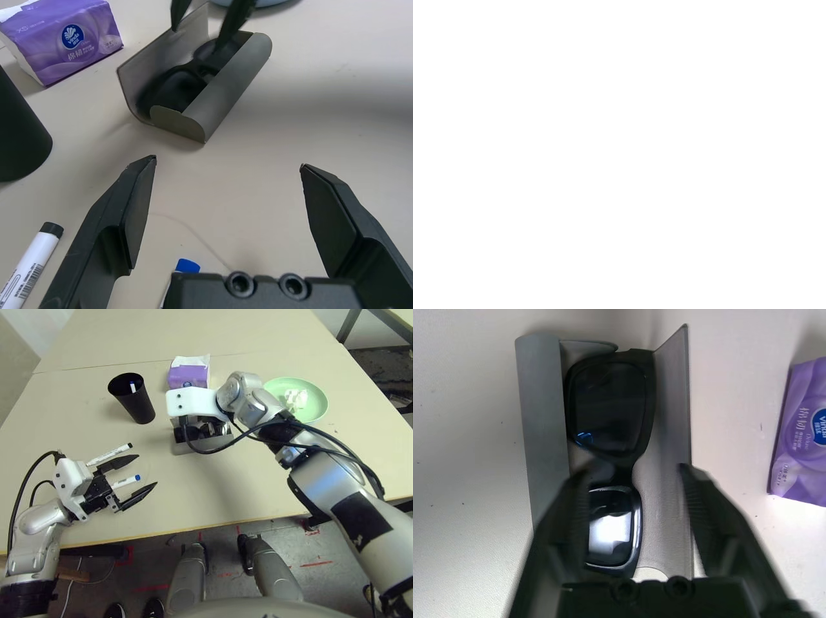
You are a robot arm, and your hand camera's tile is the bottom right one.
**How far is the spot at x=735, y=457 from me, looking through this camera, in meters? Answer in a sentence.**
Along the camera's viewing axis, the spot at x=735, y=457 is 0.214 m out.

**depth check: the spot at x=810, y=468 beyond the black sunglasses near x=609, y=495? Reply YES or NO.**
YES

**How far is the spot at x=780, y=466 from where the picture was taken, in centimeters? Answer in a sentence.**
The distance between the lens and the spot at x=780, y=466 is 21.7 cm.

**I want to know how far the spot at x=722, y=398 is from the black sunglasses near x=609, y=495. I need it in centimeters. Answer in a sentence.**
The distance from the spot at x=722, y=398 to the black sunglasses near x=609, y=495 is 13.0 cm.

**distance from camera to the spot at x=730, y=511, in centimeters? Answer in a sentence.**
Seen from the camera, the spot at x=730, y=511 lies at a depth of 9.1 cm.

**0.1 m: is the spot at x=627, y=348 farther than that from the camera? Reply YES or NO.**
YES

